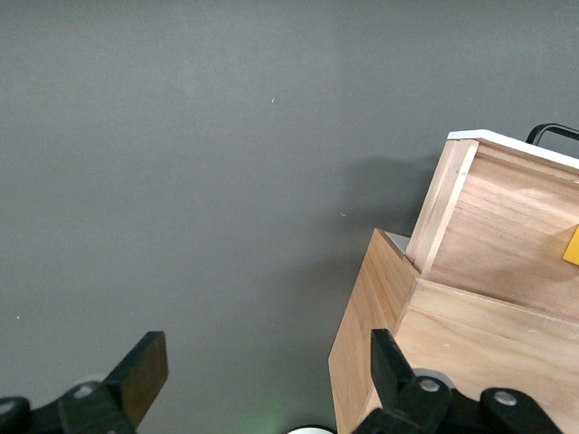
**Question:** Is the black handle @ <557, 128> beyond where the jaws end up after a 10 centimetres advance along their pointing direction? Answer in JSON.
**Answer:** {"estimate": true}

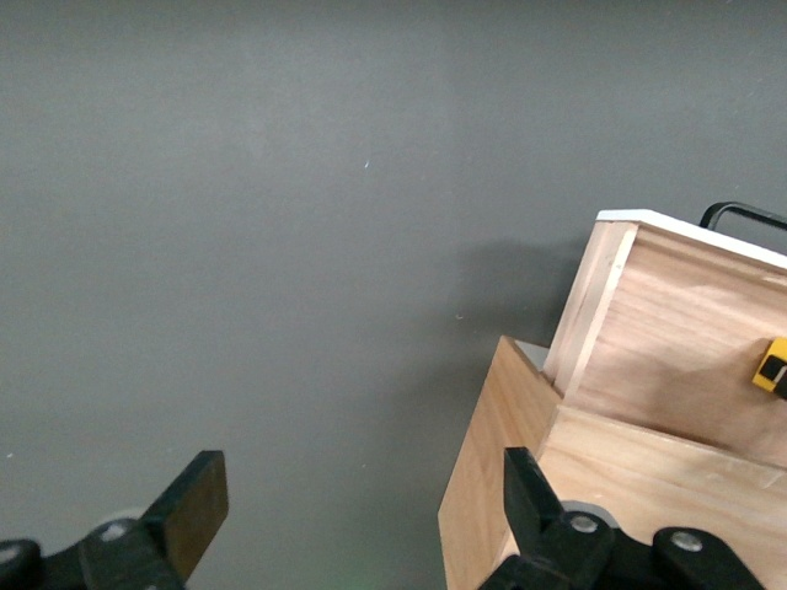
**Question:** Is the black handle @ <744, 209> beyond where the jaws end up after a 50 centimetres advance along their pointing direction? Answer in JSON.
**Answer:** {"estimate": false}

